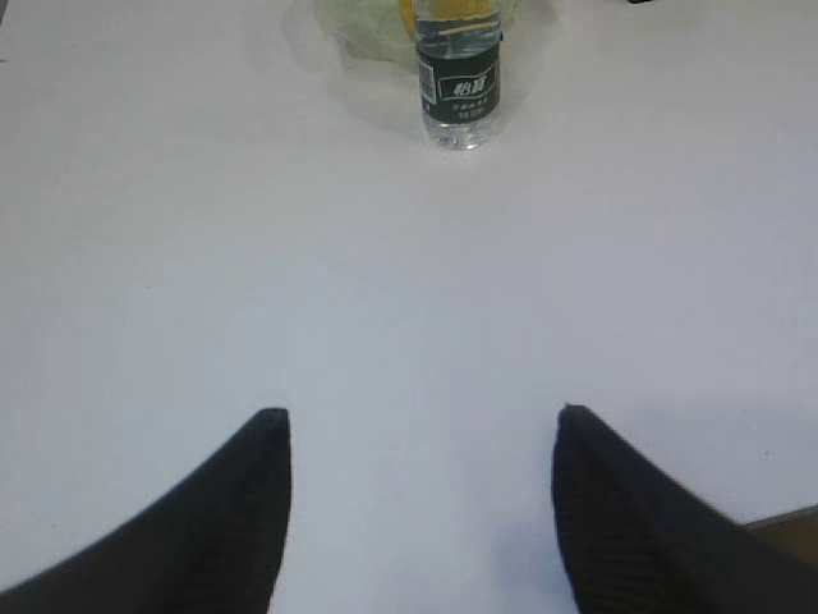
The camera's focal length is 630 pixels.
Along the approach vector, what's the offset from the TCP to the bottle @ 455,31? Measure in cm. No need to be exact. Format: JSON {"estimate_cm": 34}
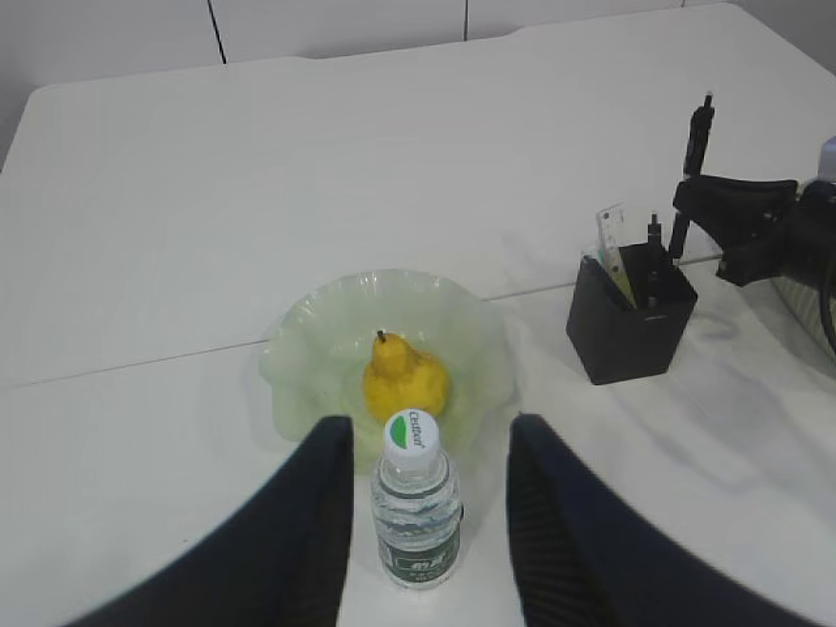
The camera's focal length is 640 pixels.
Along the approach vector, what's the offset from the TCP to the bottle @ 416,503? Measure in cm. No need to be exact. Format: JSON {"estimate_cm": 21}
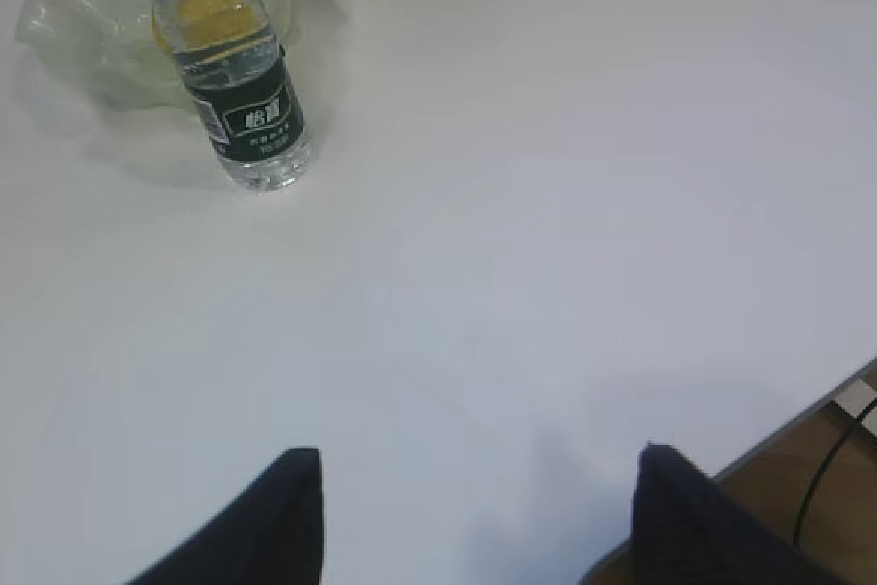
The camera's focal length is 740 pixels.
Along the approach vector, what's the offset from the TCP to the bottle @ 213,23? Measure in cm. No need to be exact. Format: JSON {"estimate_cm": 31}
